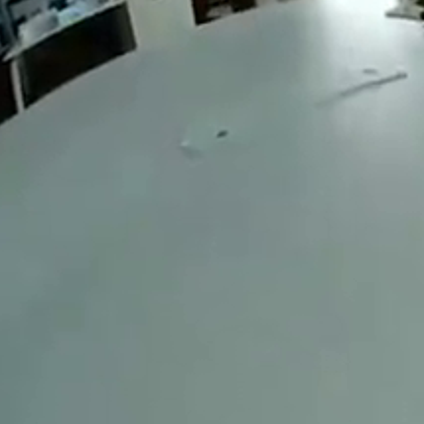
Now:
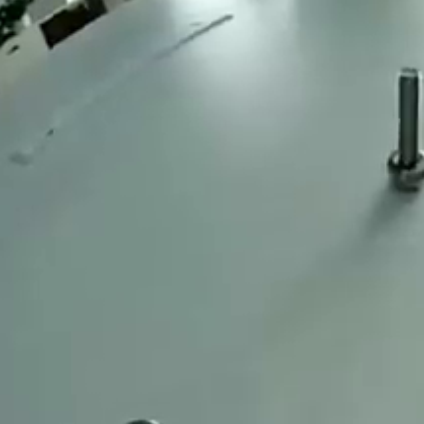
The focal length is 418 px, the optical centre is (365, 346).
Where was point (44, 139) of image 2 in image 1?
[208, 139]
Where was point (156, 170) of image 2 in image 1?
[339, 236]
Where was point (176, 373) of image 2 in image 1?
out of view
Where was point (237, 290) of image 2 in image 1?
[409, 381]
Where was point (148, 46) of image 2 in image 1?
[320, 76]
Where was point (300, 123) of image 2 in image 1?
out of view
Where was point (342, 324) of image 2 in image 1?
out of view
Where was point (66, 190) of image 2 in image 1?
[241, 214]
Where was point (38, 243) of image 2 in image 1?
[212, 260]
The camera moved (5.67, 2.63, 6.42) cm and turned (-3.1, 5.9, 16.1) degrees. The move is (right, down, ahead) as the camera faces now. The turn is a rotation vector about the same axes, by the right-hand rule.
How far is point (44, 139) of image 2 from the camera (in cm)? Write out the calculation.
In image 1: (208, 139)
Lens distortion: too large to triangulate
Depth by eye ≈ 27.7 cm
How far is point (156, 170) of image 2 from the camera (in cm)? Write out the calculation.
In image 1: (339, 236)
Lens distortion: too large to triangulate
Depth by eye ≈ 21.5 cm
